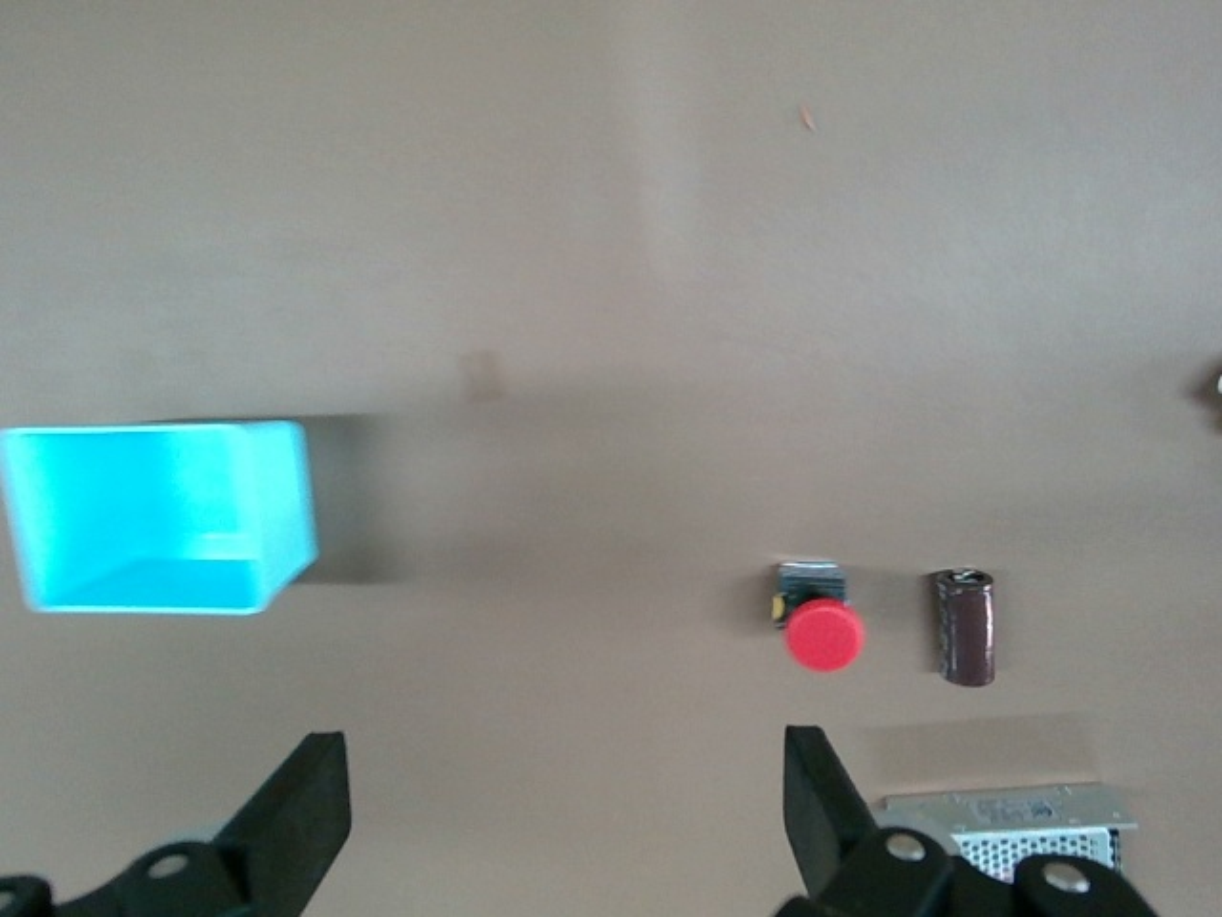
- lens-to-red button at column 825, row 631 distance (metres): 0.371
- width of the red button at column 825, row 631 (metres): 0.038
